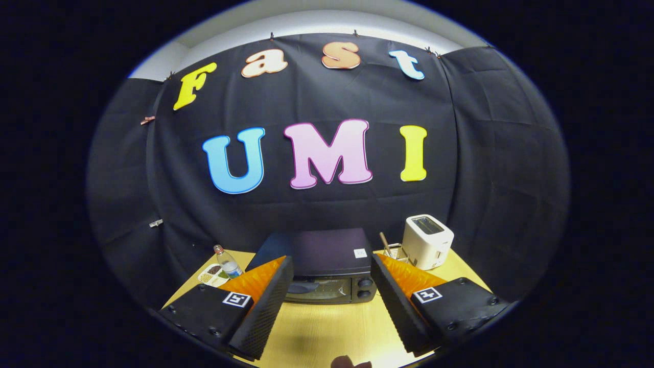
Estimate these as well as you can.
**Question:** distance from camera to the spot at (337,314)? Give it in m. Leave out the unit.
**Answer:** 0.352

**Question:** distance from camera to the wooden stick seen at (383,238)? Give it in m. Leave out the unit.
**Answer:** 0.612

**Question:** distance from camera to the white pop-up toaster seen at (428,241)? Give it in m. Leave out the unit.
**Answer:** 0.440

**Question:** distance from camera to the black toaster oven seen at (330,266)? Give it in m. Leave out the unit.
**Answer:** 0.354

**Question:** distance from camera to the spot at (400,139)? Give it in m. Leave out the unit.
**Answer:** 0.703

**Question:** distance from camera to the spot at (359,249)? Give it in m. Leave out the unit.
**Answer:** 0.413

